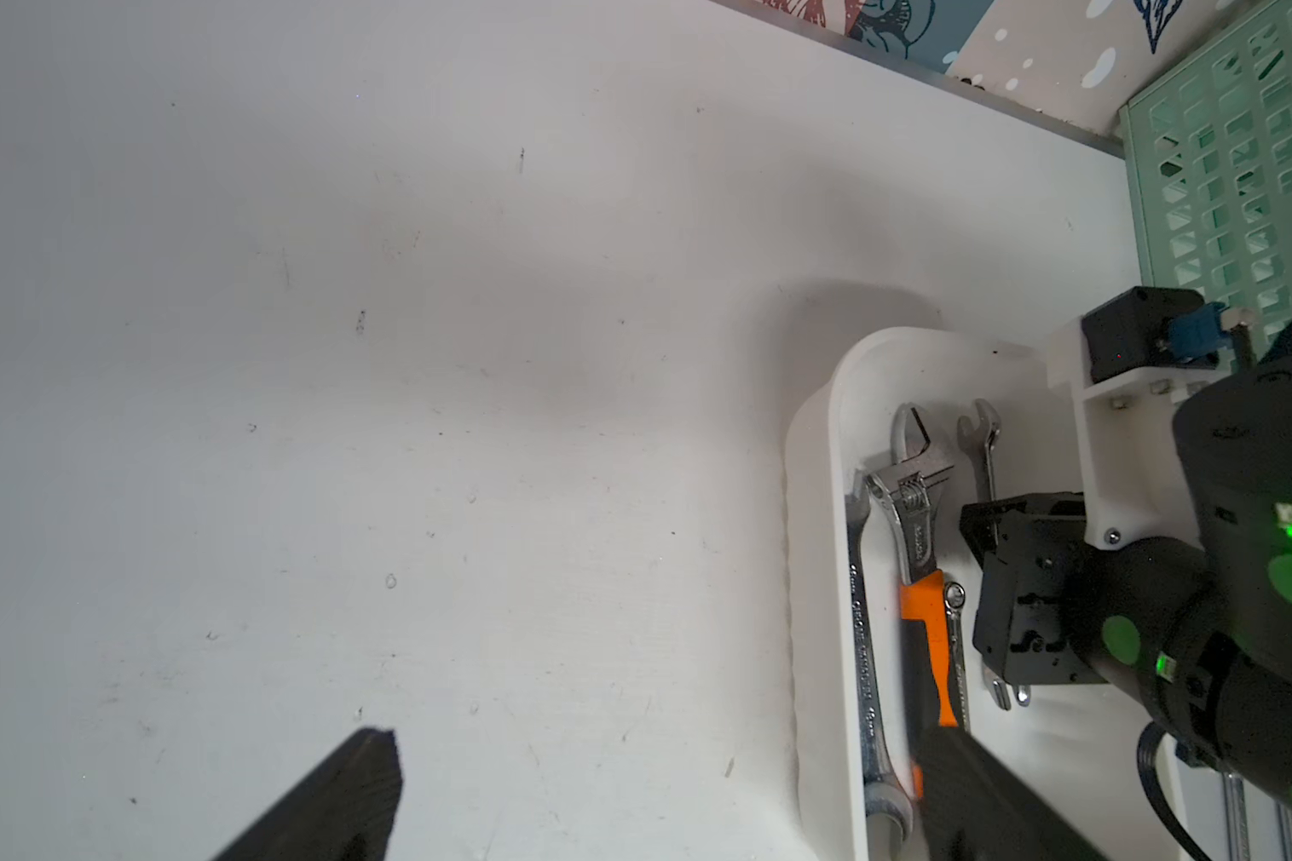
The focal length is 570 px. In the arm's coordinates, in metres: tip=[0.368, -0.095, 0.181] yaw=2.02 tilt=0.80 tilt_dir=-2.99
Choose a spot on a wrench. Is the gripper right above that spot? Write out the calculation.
Wrench: pixel (889, 803)
Going straight down, the gripper lands at: (545, 660)
Error right in the image ≈ 0.166 m
Error up in the image ≈ -0.064 m
Image right, in the arm's axes = (cos(yaw), sin(yaw)) = (cos(2.02), sin(2.02)) = (-0.434, 0.901)
Image up, in the arm's axes = (-sin(yaw), cos(yaw)) = (-0.901, -0.434)
Move = error right × image right + error up × image up = 0.166 × (-0.434, 0.901) + (-0.064) × (-0.901, -0.434) = (-0.014, 0.177) m
Target = tip + move = (0.368, -0.095) + (-0.014, 0.177) = (0.354, 0.082) m
Length of the move = √((-0.014)² + 0.177²) = 0.178 m
Lined up (within 0.02 m)? 0.178 ≥ 0.02, so no
